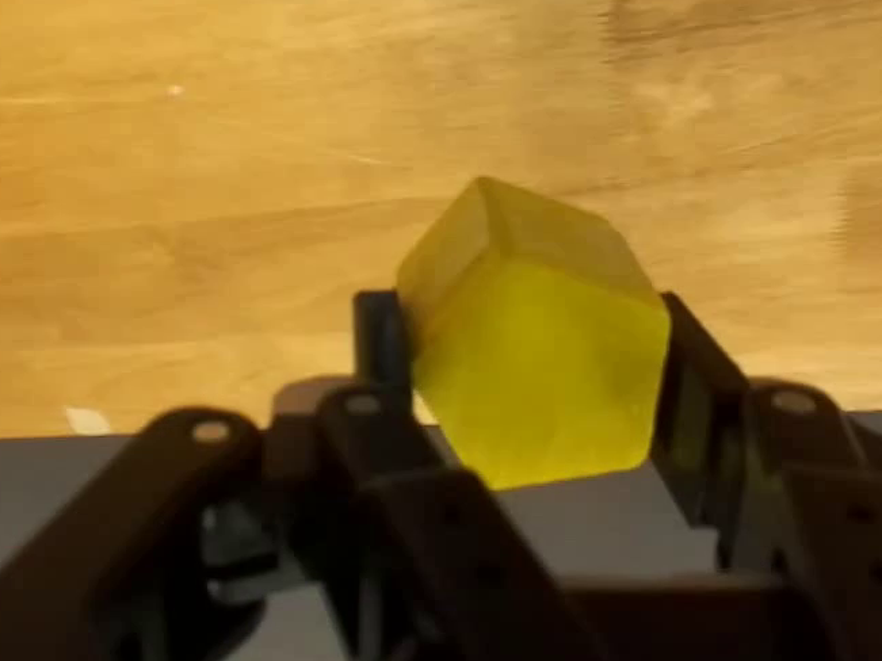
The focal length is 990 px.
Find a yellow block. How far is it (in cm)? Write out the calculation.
Pixel: (545, 371)
Edges: (410, 347), (666, 306)
Span in the image = √((666 - 410)² + (347 - 306)²) = 259 px
Physical span ≈ 3.8 cm
Distance from the camera = focal length · physical span / span in the image = 990 · 3.8 / 259 = 14.5 cm
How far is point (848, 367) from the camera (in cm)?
46.2
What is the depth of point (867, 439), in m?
0.127
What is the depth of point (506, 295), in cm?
14.2
